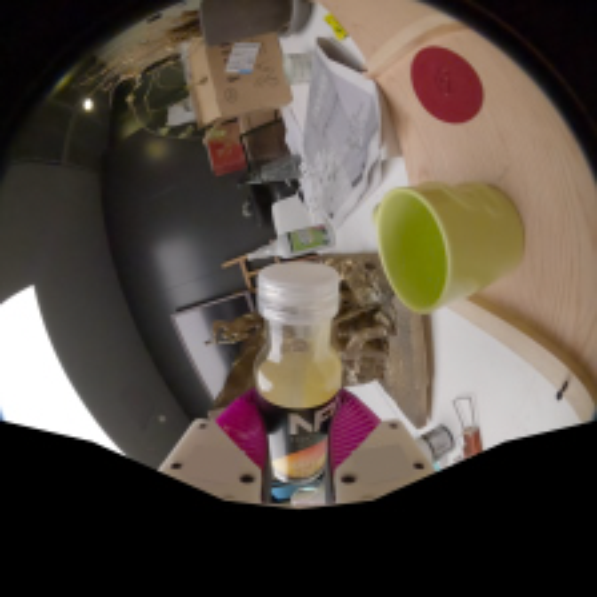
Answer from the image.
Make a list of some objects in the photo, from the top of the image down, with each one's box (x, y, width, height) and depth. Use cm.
1. newspaper: [293, 40, 99, 187]; 33.5 cm
2. green cup: [373, 181, 152, 133]; 15.5 cm
3. white glue bottle: [248, 224, 88, 37]; 58.1 cm
4. brown crumpled material: [213, 253, 216, 176]; 37.3 cm
5. small glass bottle: [256, 264, 85, 218]; 10.4 cm
6. small glass bottle: [416, 426, 40, 43]; 23.7 cm

